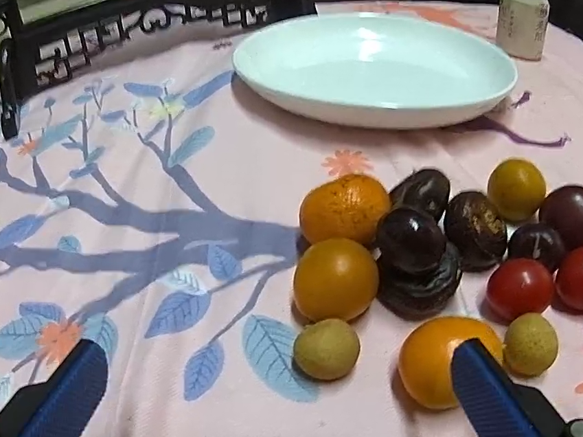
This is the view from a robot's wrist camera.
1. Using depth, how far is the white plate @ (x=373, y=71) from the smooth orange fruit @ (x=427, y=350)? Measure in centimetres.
31.2 cm.
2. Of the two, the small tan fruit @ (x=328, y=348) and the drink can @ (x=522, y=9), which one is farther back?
The drink can.
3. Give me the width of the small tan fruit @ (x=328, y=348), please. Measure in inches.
1.0 in.
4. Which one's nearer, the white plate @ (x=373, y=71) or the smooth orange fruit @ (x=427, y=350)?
The smooth orange fruit.
